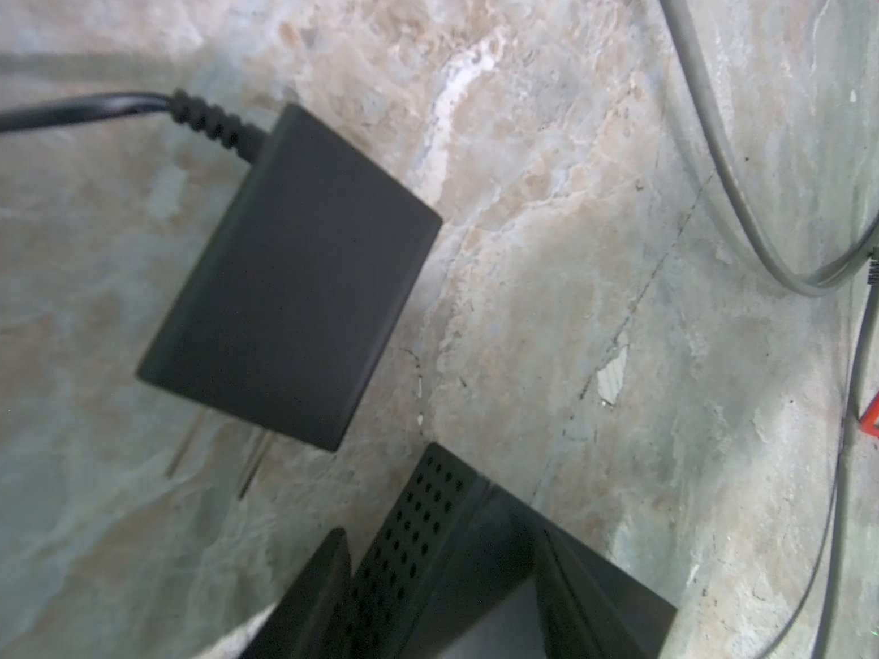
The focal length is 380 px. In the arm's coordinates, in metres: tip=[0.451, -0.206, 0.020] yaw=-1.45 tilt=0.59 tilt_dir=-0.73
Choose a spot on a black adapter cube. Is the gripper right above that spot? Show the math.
Black adapter cube: pixel (281, 318)
Going straight down, the gripper lands at: (433, 549)
Gap right in the picture ≈ -0.034 m
Gap up in the picture ≈ 0.054 m
Picture right, in the arm's axes = (cos(yaw), sin(yaw)) = (cos(-1.45), sin(-1.45)) = (0.121, -0.993)
Picture up, in the arm's axes = (-sin(yaw), cos(yaw)) = (0.993, 0.121)
Move = gap right × picture right + gap up × picture up = -0.034 × (0.121, -0.993) + 0.054 × (0.993, 0.121) = (0.050, 0.040) m
New position = tip + move = (0.451, -0.206) + (0.050, 0.040) = (0.501, -0.166) m
Distance to move = √(0.050² + 0.040²) = 0.064 m
Lined up (within 0.02 m)? 0.064 ≥ 0.02, so no
